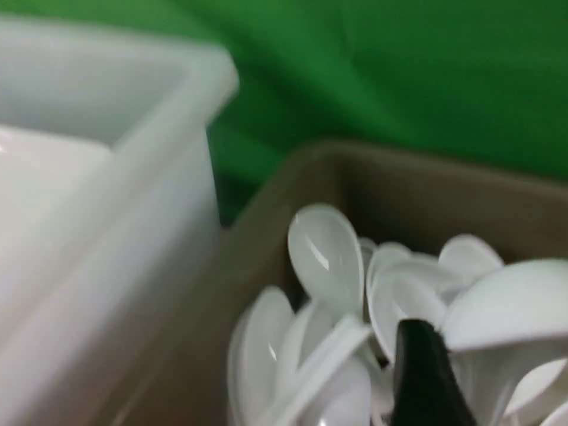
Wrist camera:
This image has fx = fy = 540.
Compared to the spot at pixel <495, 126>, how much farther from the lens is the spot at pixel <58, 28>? about 3.8 in
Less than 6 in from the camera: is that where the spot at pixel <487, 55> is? no
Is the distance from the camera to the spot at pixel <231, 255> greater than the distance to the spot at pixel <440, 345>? yes
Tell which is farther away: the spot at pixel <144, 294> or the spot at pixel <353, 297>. the spot at pixel <144, 294>
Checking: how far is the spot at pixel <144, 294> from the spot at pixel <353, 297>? about 4.6 in
